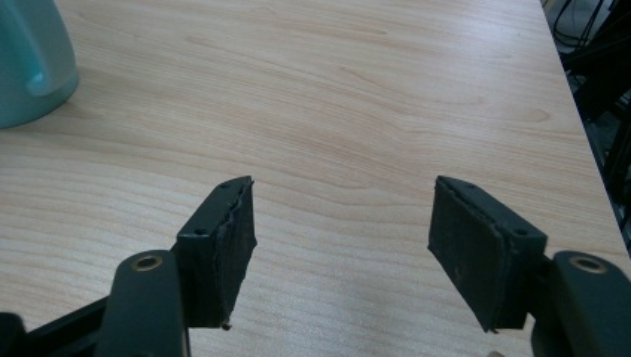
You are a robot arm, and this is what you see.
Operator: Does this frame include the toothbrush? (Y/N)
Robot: N
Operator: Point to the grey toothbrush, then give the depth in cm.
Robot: no grey toothbrush in view
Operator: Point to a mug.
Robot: (29, 60)
